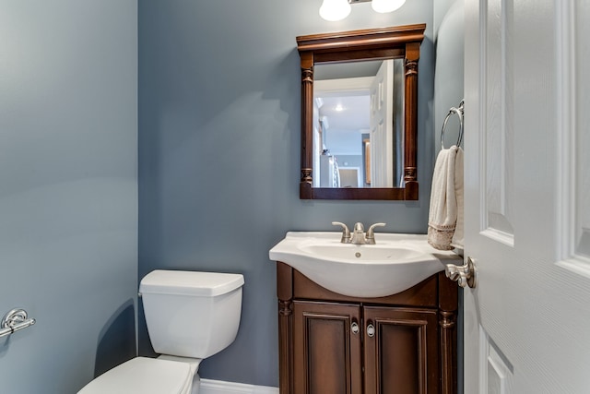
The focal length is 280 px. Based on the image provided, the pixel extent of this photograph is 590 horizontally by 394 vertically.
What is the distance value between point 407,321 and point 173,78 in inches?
67.2

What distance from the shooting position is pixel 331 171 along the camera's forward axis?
148 cm

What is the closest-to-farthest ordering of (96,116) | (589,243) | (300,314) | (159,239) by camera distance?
(589,243), (300,314), (96,116), (159,239)

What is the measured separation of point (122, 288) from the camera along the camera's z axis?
1.54 meters

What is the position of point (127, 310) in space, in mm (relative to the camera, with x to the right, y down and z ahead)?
(-954, 646, 1577)

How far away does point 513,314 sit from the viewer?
45cm

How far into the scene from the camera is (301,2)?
1.47 meters

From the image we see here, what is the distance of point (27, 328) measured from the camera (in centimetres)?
107

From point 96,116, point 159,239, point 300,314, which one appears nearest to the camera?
point 300,314

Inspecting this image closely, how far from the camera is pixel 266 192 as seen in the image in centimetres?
151

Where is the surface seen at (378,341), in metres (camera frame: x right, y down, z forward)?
(0.32, 0.56, 1.08)

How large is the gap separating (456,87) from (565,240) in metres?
0.94

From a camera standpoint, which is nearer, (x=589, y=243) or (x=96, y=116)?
(x=589, y=243)

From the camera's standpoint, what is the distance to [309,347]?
1.13 m

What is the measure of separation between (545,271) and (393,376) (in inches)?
36.1

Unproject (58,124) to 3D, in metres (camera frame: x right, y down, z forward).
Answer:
(-1.02, -0.31, 1.19)

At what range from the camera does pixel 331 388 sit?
3.67 ft

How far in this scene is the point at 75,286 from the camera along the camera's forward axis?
4.15 feet

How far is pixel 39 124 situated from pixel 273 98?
3.35ft

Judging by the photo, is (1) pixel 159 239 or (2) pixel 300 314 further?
(1) pixel 159 239

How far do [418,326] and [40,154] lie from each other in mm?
1644

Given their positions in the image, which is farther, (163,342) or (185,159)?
(185,159)

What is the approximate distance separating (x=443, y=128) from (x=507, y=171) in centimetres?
69
